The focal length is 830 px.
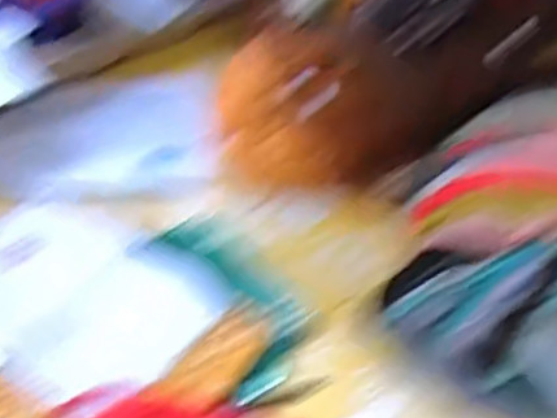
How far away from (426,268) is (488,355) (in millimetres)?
96

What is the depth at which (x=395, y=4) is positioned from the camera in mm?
879

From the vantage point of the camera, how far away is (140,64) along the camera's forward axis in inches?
43.94

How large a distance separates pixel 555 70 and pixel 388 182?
0.312 metres

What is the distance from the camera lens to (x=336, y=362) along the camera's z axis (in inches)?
31.38

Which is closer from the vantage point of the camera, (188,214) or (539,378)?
(539,378)

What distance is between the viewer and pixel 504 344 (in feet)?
2.529

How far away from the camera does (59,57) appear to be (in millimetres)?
1055

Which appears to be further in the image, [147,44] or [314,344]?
[147,44]

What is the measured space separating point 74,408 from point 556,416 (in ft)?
1.384

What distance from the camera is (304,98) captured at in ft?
3.086

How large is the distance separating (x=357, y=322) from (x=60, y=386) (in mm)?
294

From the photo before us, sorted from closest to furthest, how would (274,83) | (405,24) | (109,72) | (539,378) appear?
(539,378) < (405,24) < (274,83) < (109,72)

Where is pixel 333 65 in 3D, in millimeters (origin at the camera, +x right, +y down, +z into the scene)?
(59, -158, 928)

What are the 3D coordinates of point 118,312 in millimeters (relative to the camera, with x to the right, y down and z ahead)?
(-158, 103, 813)

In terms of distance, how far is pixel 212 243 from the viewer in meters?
0.913

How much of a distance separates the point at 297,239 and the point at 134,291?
19.7 cm

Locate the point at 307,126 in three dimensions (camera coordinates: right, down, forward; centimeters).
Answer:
(3.1, -9.3, 94.5)

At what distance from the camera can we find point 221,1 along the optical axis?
114.1 centimetres

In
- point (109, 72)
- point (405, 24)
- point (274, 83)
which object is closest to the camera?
point (405, 24)

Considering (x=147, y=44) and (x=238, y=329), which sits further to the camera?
(x=147, y=44)

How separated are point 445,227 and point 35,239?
429 mm

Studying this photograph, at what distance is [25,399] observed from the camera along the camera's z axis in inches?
29.12
